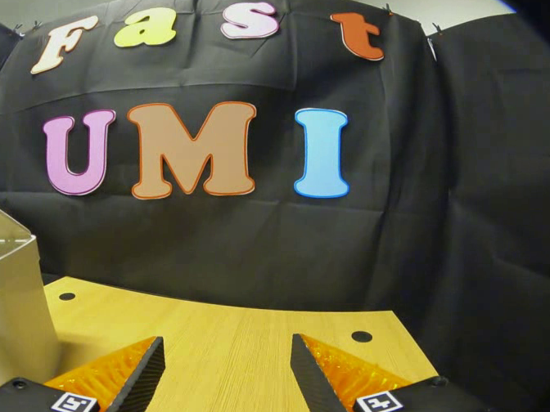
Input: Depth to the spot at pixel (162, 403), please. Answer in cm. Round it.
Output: about 27 cm
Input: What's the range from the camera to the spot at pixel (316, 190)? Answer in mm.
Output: about 731 mm
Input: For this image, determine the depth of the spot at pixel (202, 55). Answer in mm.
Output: about 701 mm
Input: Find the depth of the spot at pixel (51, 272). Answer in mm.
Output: about 700 mm
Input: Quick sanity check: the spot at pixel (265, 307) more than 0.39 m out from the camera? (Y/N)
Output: Y
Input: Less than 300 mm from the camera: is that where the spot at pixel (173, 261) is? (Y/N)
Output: N
